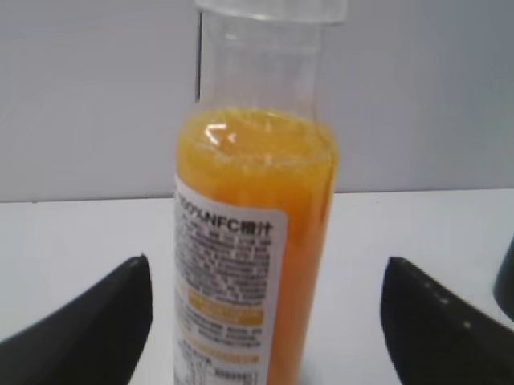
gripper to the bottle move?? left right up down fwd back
To get to the bottle: 0.3 cm to the left, 1.8 cm up and 0.6 cm back.
